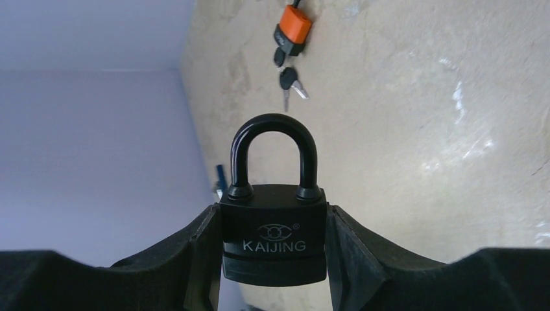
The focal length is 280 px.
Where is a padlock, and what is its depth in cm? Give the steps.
Location: (274, 214)
Endpoints: (273, 114), (273, 286)
Size in the image = 286 - 114 = 172 px
True size: about 8.8 cm
Depth = focal length * true size / size in the image = 280 * 8.8 / 172 = 14.3 cm
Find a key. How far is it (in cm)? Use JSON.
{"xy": [289, 81], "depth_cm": 36.9}
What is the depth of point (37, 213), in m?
0.627
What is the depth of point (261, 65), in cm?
43.7
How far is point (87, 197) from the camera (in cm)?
67.8
